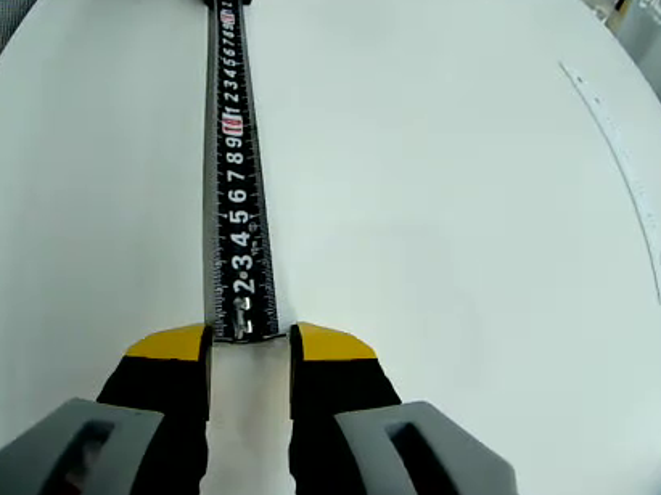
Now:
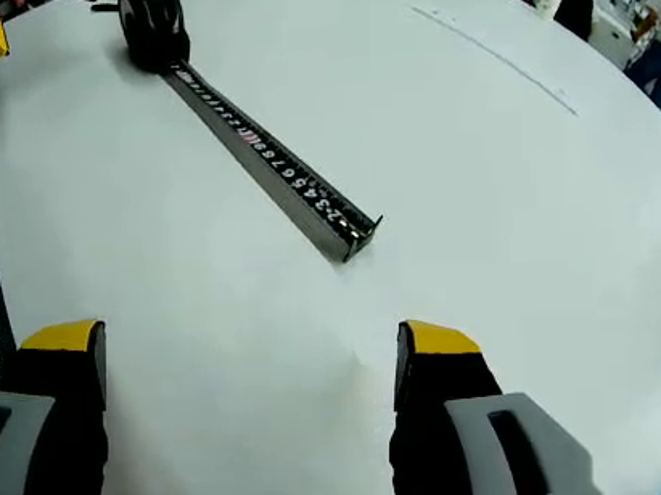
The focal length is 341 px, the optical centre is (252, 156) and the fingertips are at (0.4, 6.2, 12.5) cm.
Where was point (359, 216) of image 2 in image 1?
[264, 281]
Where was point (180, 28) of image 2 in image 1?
out of view
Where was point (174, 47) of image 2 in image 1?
out of view
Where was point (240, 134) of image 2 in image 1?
[224, 112]
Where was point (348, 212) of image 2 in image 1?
[259, 268]
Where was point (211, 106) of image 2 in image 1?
[223, 65]
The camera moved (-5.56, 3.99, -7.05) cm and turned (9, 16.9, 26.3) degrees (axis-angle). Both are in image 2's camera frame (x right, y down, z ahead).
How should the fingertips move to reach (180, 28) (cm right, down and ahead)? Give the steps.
Same point in image 1: out of view, so can't triangulate
Depth ≈ 29.2 cm
Right of the camera ≈ -6.6 cm
Down from the camera ≈ -11.8 cm
From the fingertips = (right, down, depth) - fingertips = (-6.6, -11.8, 29.2) - (0.4, 6.2, 12.5) = (-7.0, -18.0, 16.7) cm
If I closed now, would that point be between the fingertips? no
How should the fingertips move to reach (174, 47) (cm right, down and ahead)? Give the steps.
Same point in image 1: out of view, so can't triangulate
Depth ≈ 29.5 cm
Right of the camera ≈ -7.2 cm
Down from the camera ≈ -10.0 cm
From the fingertips = (right, down, depth) - fingertips = (-7.2, -10.0, 29.5) - (0.4, 6.2, 12.5) = (-7.6, -16.2, 17.0) cm
If I closed now, would that point be between the fingertips? no
